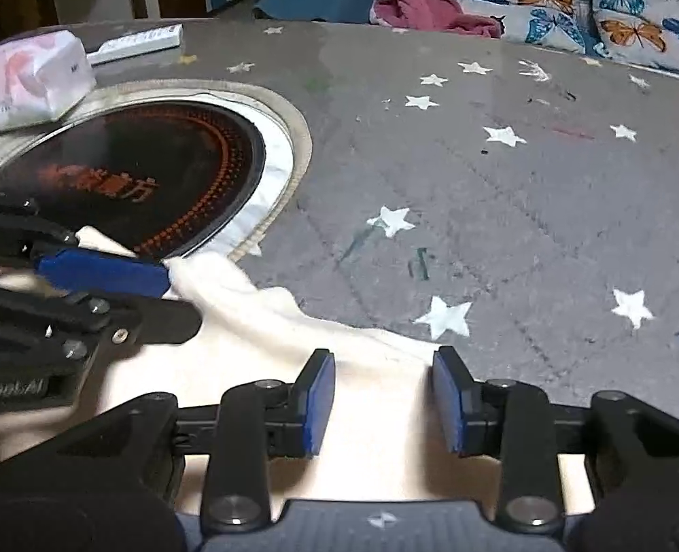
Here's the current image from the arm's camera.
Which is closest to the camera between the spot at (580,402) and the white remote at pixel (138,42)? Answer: the spot at (580,402)
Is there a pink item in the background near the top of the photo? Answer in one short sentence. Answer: Yes, there is a pink item near the top.
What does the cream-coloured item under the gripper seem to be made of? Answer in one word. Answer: Fabric
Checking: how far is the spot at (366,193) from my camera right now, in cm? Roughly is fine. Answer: 28 centimeters
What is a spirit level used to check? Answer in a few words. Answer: Whether a surface is level
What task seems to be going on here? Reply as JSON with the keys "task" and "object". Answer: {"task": "handling or folding cloth", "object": "cream-coloured cloth"}
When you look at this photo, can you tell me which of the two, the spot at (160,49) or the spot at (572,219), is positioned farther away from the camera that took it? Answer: the spot at (160,49)
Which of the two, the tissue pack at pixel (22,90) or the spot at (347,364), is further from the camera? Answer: the tissue pack at pixel (22,90)
